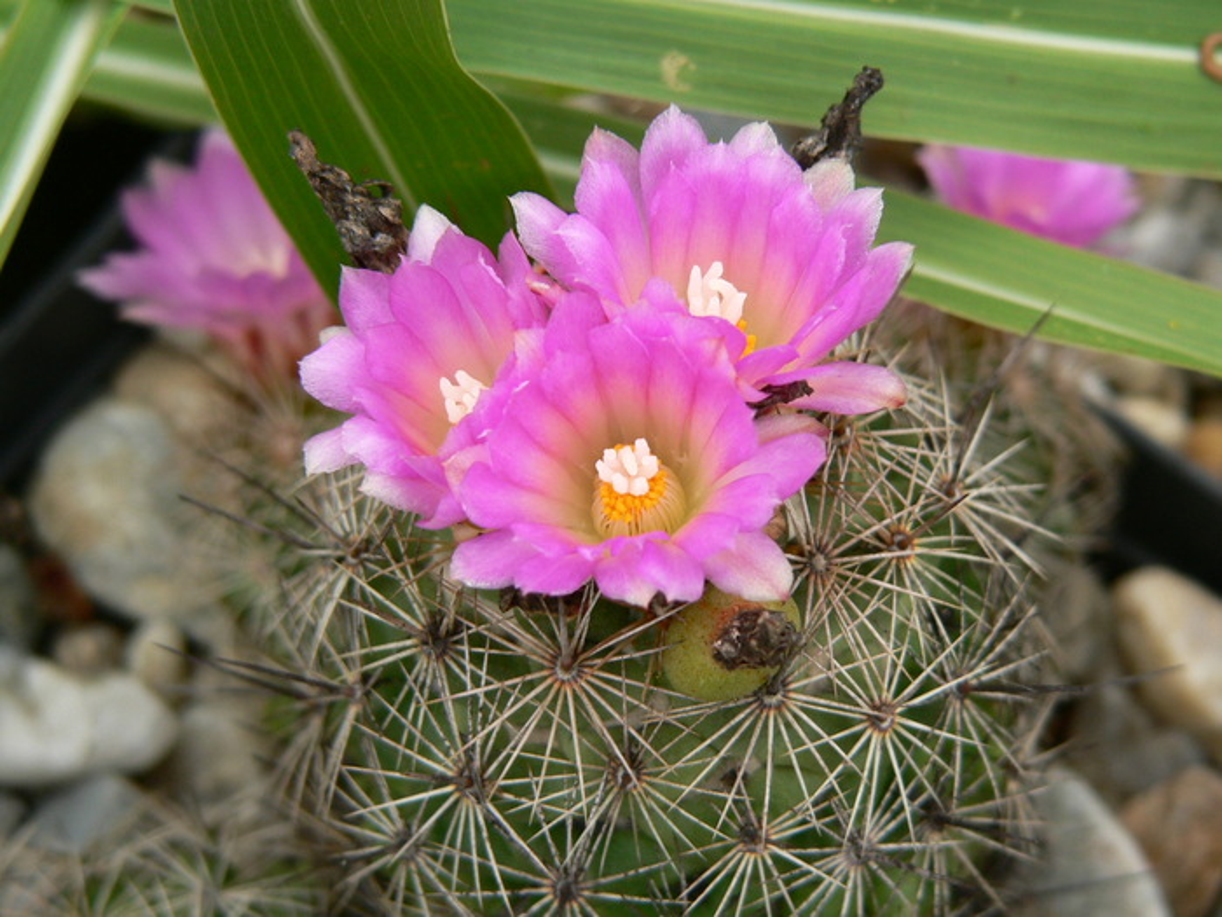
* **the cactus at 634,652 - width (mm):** 69
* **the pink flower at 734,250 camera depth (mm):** 147
